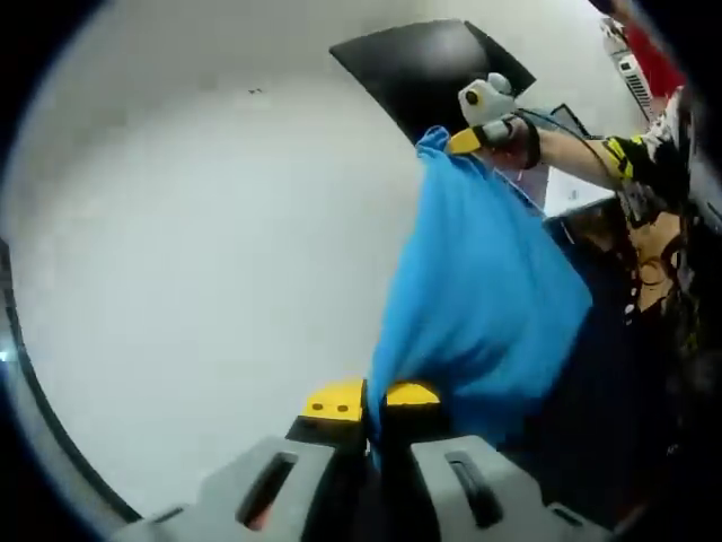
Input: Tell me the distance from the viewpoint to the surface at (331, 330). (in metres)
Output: It's roughly 0.732 m from the lens.
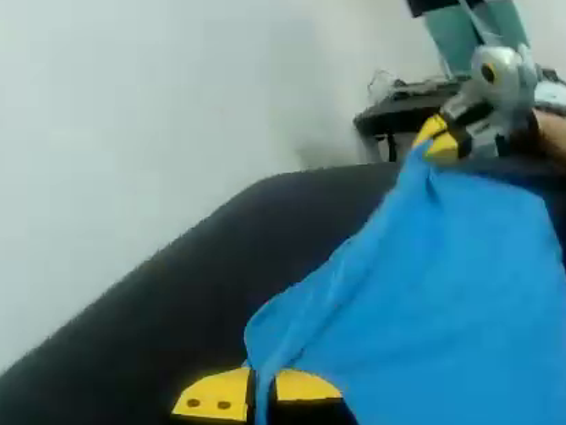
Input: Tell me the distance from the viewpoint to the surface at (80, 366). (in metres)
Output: It's roughly 0.249 m from the lens.
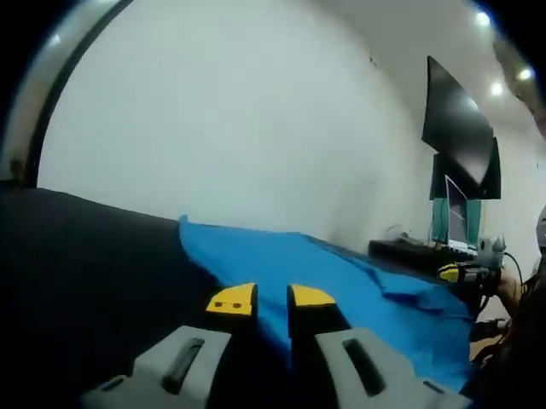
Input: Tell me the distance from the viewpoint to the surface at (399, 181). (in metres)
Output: It's roughly 1.361 m from the lens.
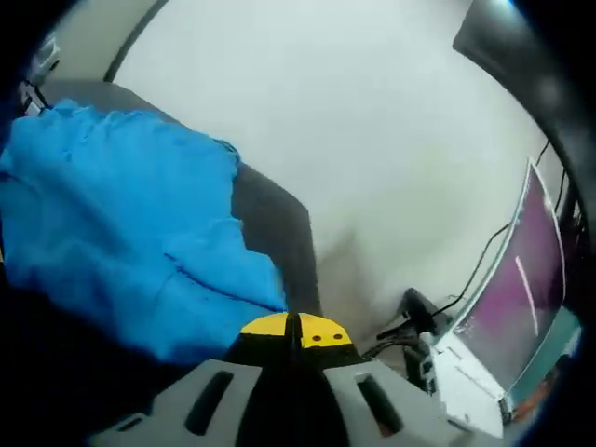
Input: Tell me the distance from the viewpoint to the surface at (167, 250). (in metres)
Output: It's roughly 0.163 m from the lens.
